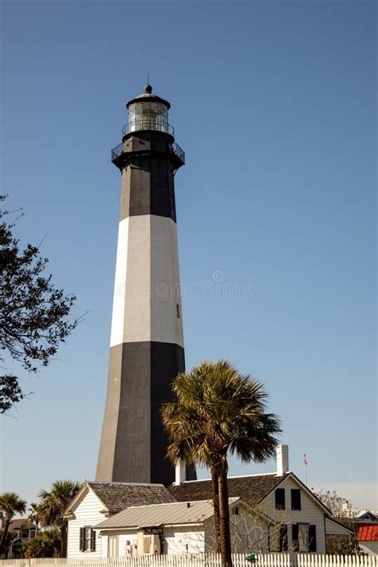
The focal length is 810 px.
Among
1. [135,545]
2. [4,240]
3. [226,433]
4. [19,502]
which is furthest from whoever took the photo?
[19,502]

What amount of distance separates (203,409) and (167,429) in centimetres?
261

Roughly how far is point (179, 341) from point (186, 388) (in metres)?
18.3

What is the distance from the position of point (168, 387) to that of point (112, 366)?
3.56m

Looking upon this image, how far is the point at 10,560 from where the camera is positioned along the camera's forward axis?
38688 millimetres

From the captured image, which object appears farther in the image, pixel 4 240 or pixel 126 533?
pixel 126 533

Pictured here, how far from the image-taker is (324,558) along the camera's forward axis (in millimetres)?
23719

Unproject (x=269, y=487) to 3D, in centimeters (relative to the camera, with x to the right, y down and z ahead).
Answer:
(369, 931, 3706)

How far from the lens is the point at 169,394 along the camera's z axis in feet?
146

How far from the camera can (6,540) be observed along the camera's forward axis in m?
64.8

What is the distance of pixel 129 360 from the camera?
45.0m

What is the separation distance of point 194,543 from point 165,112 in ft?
93.0

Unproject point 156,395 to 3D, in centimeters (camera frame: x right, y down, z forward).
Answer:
(-176, 611, 4419)

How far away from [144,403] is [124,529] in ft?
32.2

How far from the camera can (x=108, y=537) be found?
36.4 meters

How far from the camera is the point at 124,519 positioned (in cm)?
3578

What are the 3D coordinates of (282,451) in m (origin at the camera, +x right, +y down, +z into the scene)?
(4.42, 7.94, 38.38)

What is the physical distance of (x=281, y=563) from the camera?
81.6 ft

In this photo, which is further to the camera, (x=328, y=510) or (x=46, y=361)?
(x=328, y=510)

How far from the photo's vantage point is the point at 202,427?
91.6 feet

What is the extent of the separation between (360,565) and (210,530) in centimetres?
1011

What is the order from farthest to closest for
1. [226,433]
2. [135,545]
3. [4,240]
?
[135,545], [226,433], [4,240]

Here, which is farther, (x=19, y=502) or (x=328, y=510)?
(x=19, y=502)
